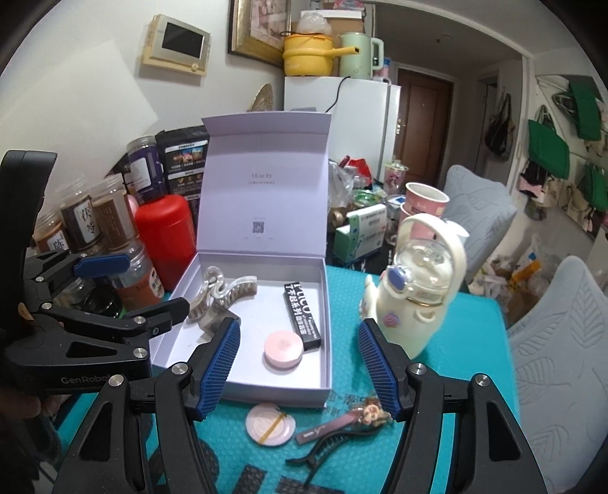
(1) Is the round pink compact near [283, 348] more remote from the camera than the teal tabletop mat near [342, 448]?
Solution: Yep
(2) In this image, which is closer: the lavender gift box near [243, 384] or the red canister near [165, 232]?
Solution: The lavender gift box
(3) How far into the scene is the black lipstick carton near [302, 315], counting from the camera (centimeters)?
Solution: Around 32.3 cm
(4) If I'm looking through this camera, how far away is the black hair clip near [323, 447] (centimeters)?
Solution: Around 18.5 cm
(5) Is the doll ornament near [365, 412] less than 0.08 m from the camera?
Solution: Nope
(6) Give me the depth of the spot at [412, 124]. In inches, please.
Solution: Around 115.1 in
